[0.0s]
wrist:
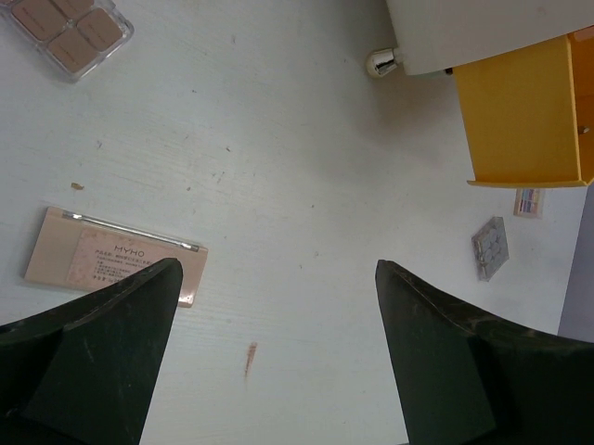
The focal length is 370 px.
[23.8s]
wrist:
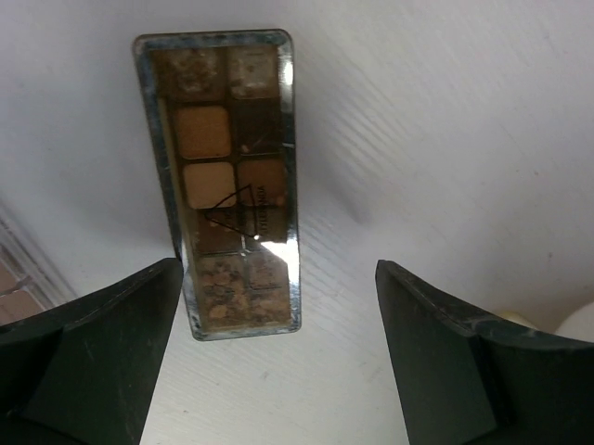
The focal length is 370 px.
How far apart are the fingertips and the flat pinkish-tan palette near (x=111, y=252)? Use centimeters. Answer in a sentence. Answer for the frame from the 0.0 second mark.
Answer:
It measures 13.6 cm.
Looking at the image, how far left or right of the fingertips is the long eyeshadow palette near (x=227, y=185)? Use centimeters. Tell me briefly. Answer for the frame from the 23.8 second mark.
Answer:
About 1.9 cm left, I think.
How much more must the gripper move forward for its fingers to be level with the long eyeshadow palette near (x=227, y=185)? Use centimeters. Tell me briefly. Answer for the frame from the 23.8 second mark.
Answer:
Approx. 2.1 cm.
